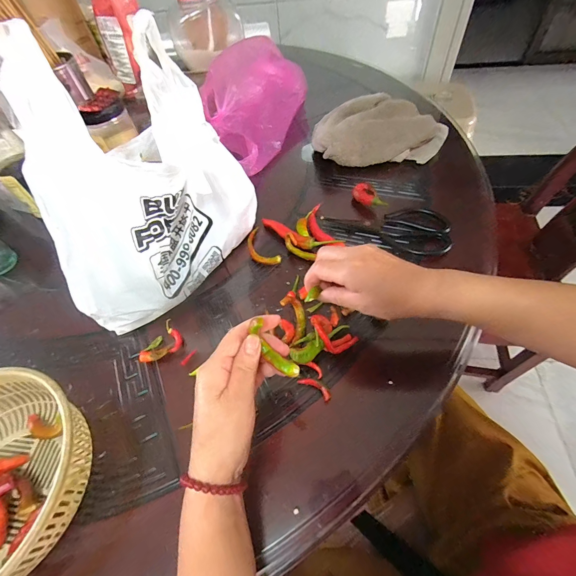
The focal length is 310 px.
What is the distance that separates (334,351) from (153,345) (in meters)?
0.227

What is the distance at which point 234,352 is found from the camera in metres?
0.253

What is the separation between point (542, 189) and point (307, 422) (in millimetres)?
885

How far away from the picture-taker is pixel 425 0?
3.424 feet

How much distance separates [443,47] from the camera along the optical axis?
111.4 centimetres

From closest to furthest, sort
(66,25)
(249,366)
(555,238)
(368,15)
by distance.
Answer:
1. (249,366)
2. (66,25)
3. (555,238)
4. (368,15)

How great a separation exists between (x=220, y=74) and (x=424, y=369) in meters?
0.604

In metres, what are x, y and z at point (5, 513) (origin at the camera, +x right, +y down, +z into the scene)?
(-0.269, 0.215, 0.296)

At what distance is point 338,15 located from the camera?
1.145m

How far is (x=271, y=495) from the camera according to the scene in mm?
382

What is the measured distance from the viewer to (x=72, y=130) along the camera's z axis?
27.6cm

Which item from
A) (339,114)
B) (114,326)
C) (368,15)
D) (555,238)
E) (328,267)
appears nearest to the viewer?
(328,267)

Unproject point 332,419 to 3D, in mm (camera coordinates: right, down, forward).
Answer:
(62, 183, 431)

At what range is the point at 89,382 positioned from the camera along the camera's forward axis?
38.2cm

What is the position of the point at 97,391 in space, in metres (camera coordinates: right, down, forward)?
(-0.229, 0.124, 0.373)

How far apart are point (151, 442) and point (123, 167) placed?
28.9 centimetres

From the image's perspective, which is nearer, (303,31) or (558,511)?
(558,511)

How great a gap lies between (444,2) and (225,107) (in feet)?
3.265

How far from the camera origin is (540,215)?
85.4 cm

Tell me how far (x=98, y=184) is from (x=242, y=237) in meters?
0.211

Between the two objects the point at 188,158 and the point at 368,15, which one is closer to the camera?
the point at 188,158

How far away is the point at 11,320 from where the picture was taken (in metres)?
0.548

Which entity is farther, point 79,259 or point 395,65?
point 395,65
